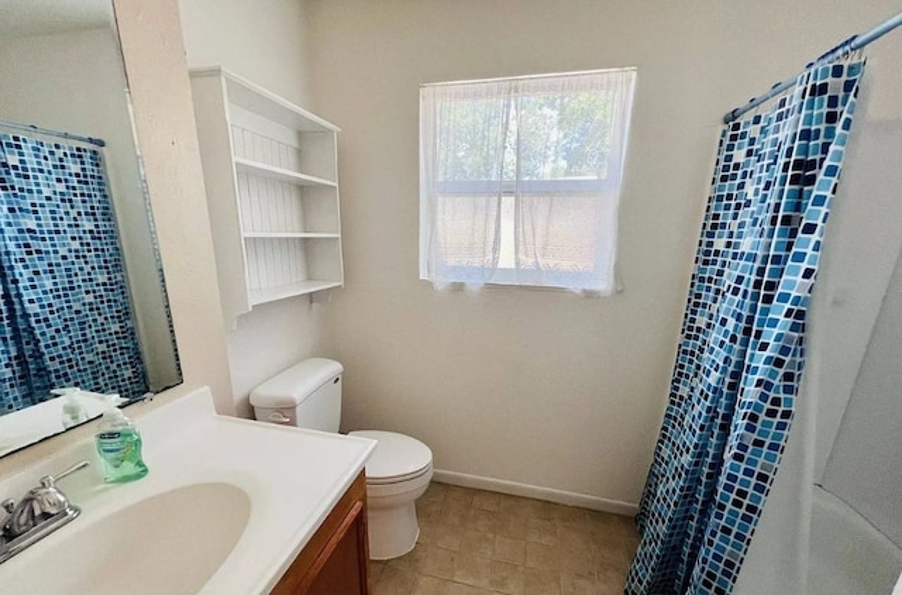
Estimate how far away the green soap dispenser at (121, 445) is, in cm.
74.7
